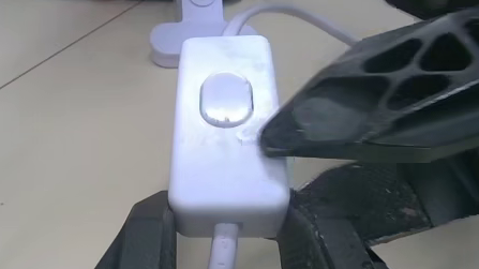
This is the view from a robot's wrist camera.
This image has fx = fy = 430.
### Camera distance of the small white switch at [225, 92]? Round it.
0.10 metres

